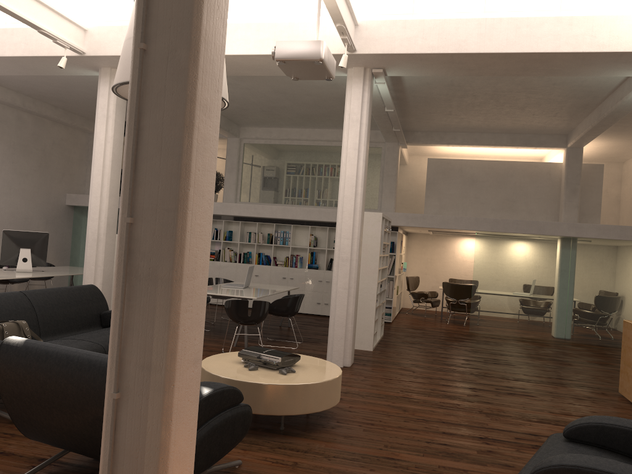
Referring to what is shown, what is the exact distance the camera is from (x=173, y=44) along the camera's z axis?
296cm

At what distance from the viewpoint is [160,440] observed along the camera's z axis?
9.55 feet

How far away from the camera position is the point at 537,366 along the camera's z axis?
1029 cm

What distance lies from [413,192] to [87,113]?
35.3 feet

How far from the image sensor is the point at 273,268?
51.1 feet

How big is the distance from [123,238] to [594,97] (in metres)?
10.7

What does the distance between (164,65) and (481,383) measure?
7.36 metres

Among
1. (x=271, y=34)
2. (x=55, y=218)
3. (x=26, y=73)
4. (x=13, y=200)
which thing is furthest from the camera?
(x=55, y=218)

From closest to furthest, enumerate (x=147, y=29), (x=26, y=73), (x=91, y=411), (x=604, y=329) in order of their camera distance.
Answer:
(x=147, y=29)
(x=91, y=411)
(x=26, y=73)
(x=604, y=329)

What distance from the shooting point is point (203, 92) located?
3039 mm

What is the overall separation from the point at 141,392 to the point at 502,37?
23.8 feet

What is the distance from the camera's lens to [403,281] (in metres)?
18.7

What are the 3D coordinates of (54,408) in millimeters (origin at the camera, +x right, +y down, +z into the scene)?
(-1870, 1222, 3906)

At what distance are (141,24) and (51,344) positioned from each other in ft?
7.90

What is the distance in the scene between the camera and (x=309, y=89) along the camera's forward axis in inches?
466

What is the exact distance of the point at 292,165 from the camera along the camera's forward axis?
16.2 meters

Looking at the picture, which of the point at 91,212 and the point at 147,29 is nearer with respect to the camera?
the point at 147,29

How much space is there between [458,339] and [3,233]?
1035 centimetres

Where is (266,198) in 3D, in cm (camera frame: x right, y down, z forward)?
(-148, -115, 1635)

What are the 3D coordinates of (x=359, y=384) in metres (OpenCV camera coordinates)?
(0.64, 2.16, 8.03)

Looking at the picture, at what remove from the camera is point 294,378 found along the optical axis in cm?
581

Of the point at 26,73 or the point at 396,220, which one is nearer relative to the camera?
the point at 26,73

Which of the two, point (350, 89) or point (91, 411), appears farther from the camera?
point (350, 89)
